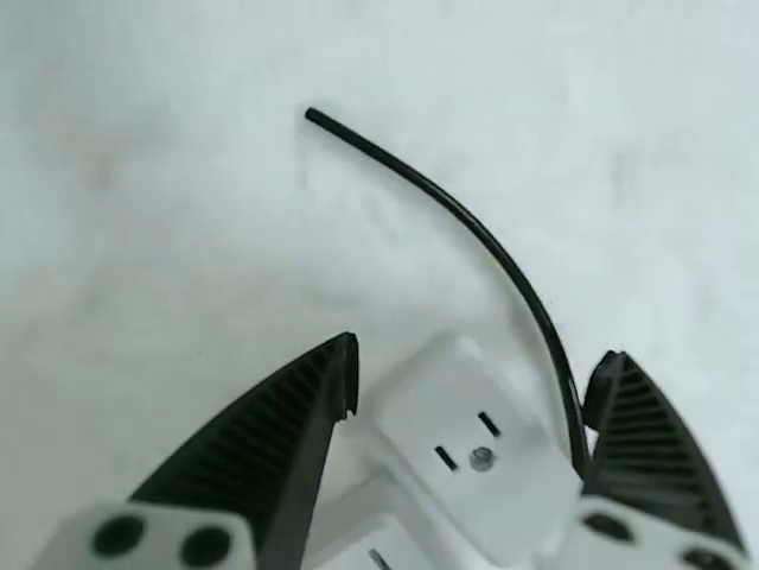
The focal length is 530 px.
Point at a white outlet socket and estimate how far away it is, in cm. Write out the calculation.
Location: (444, 409)
Edges: (399, 367), (544, 541)
Apparent size = √((544 − 399)² + (541 − 367)²) = 226 px
True size ≈ 5.4 cm
Depth = focal length × true size / apparent size = 530 × 5.4 / 226 = 12.7 cm
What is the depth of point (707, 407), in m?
0.14
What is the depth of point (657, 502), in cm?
8.0
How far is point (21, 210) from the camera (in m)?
0.14
